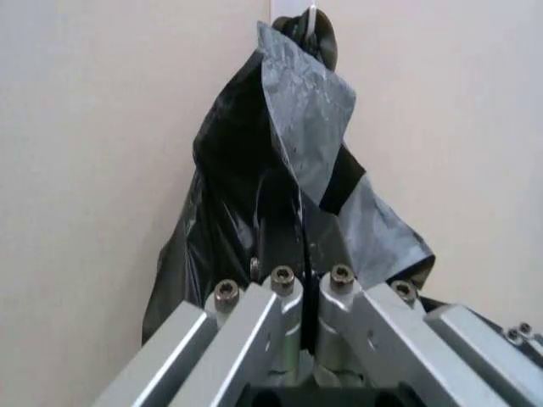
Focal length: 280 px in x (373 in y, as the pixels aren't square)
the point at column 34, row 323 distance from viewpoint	9 inches
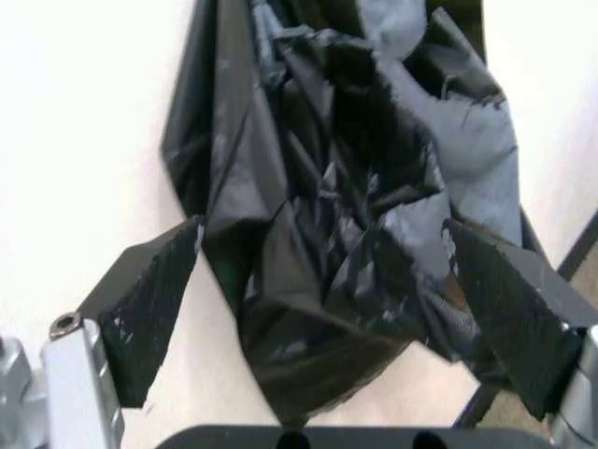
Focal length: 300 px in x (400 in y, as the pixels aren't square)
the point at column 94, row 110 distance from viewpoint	9 inches
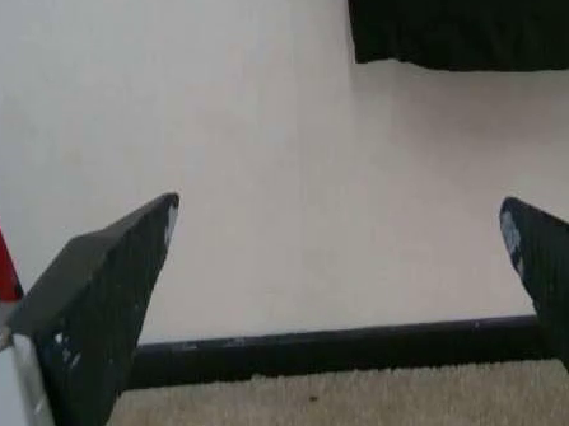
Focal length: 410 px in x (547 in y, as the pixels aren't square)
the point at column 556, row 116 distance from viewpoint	16 inches
